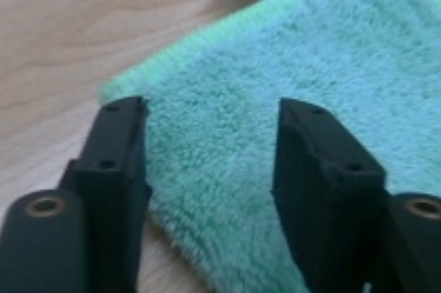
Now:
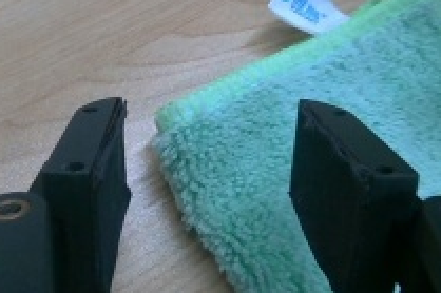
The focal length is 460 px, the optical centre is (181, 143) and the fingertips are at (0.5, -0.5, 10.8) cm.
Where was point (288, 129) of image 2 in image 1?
[233, 96]
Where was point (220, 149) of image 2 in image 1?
[164, 123]
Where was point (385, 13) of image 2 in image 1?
out of view
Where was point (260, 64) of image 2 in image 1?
[204, 31]
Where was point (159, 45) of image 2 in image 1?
[107, 22]
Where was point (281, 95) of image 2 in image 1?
[226, 62]
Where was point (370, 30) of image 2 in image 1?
out of view
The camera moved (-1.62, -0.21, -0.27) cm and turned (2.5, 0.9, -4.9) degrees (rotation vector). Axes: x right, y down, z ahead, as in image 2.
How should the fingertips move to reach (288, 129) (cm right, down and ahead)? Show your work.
Same point in image 1: (233, 96)
Lens distortion: small
With the camera's turn undone = (233, 96) rotated by (-2.5, -0.9, 4.9) degrees = (228, 121)
Disparity in x = 228 − 288 = -60 px
Pixels from centre = 228 − 181 = 47 px
Depth = (focal length × move right − pixels from centre × move ahead) ÷ disparity = (460 × (-1.62) − 47 × (-0.27)) ÷ (-60) = (-745.2 − (-12.69)) ÷ (-60) = -732.51 ÷ (-60) = 12.2 cm
Right of the camera = (x − centre x) × depth ÷ focal length = (288 − 181) × 12.2 ÷ 460 = 2.8 cm
Down from the camera = (y − centre y) × depth ÷ focal length = (129 − 143) × 12.2 ÷ 460 = -0.4 cm
Offset = (right, down, depth) − fingertips = (2.8, -0.4, 12.2) − (0.5, -0.5, 10.8) = (2.3, 0.1, 1.4) cm
Between the fingers? maybe
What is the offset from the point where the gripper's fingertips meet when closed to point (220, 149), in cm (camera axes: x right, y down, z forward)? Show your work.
Same point in image 1: (164, 123)
Lens distortion: small
With the camera's turn undone = (164, 123) rotated by (-2.5, -0.9, 4.9) degrees = (158, 141)
Disparity in x = 158 − 220 = -62 px
Pixels from centre = 158 − 181 = -23 px
Depth = (focal length × move right − pixels from centre × move ahead) ÷ disparity = (460 × (-1.62) − (-23) × (-0.27)) ÷ (-62) = (-745.2 − 6.21) ÷ (-62) = -751.41 ÷ (-62) = 12.1 cm
Right of the camera = (x − centre x) × depth ÷ focal length = (220 − 181) × 12.1 ÷ 460 = 1.0 cm
Down from the camera = (y − centre y) × depth ÷ focal length = (149 − 143) × 12.1 ÷ 460 = 0.2 cm
Offset = (right, down, depth) − fingertips = (1.0, 0.2, 12.1) − (0.5, -0.5, 10.8) = (0.5, 0.7, 1.3) cm
Between the fingers? maybe
